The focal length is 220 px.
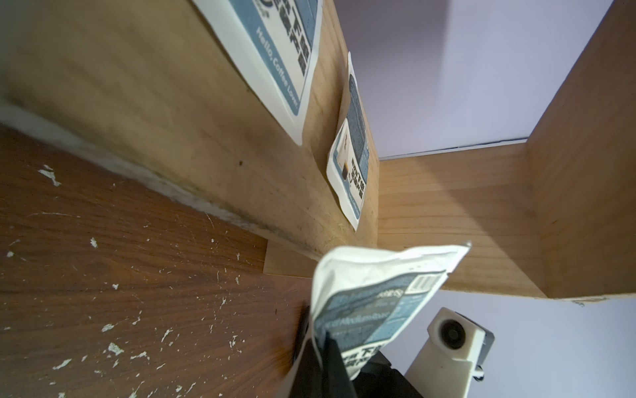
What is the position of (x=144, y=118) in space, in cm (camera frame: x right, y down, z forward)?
(-4.4, -2.3, 5.7)

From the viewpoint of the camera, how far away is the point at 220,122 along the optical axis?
78 millimetres

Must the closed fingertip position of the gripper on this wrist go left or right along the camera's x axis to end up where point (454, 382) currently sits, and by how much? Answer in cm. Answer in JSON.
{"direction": "right", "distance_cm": 10.8}

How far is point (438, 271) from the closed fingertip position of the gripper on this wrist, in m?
0.063

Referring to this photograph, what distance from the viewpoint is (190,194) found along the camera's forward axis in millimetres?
69

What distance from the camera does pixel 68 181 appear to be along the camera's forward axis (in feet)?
0.628

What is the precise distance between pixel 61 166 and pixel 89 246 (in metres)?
0.067

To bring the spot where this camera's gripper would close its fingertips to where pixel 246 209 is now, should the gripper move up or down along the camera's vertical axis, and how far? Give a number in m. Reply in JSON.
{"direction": "up", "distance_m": 0.053}

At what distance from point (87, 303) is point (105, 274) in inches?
1.01

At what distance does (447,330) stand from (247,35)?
0.248 meters

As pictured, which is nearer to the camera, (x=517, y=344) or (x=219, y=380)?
(x=219, y=380)

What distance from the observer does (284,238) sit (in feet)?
0.379

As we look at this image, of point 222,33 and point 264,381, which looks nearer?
point 222,33

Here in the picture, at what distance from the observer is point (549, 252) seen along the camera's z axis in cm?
24.9

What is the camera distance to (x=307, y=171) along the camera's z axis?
0.136m

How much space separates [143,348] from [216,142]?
0.274 metres

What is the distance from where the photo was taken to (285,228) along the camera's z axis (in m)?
0.114

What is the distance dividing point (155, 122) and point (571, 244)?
33.5 cm

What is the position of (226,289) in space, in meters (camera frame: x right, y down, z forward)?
(-0.143, 0.106, 0.345)

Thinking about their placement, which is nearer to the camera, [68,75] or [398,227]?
[68,75]

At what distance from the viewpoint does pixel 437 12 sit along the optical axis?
0.336m

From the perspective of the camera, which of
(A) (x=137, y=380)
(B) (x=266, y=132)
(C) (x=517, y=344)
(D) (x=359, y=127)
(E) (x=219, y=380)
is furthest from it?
(C) (x=517, y=344)

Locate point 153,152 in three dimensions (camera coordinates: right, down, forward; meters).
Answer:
(-0.044, -0.016, 0.059)

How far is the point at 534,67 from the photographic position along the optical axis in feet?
1.341

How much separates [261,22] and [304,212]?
3.31 inches

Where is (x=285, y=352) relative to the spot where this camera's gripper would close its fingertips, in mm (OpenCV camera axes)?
(-73, 229, 395)

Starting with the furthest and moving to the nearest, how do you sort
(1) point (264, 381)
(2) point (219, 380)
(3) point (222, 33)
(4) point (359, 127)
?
(1) point (264, 381), (2) point (219, 380), (4) point (359, 127), (3) point (222, 33)
